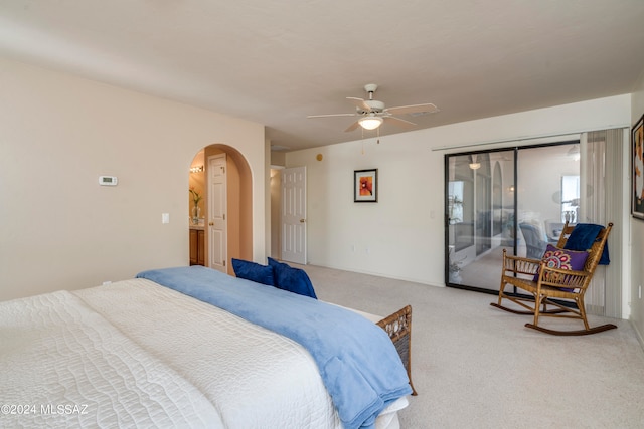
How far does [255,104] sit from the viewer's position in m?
3.70

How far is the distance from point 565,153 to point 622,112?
0.64m

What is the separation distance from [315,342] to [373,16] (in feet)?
6.43

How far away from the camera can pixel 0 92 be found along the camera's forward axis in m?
2.56

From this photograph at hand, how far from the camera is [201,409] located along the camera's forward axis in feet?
2.95

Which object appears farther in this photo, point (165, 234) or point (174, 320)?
point (165, 234)

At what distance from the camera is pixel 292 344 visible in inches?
52.0

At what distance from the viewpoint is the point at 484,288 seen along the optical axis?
14.4ft

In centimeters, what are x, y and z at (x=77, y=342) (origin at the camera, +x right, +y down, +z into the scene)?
(-104, 54, 131)

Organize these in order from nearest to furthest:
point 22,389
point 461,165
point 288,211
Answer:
point 22,389, point 461,165, point 288,211

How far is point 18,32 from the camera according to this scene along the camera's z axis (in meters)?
2.17

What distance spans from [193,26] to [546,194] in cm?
429

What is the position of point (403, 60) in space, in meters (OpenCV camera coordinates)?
(0.67, -1.28, 2.57)

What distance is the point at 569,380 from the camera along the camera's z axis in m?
2.24

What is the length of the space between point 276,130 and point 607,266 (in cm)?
466

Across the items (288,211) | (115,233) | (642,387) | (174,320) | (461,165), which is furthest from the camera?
(288,211)

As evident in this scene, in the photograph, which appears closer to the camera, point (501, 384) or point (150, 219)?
point (501, 384)

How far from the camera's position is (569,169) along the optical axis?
3803mm

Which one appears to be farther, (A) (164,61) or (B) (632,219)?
(B) (632,219)

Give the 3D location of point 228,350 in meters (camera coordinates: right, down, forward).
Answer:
(-0.38, 0.55, 1.25)

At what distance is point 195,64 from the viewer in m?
2.65

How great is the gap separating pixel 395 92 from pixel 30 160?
3.49m

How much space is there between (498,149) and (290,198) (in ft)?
13.5
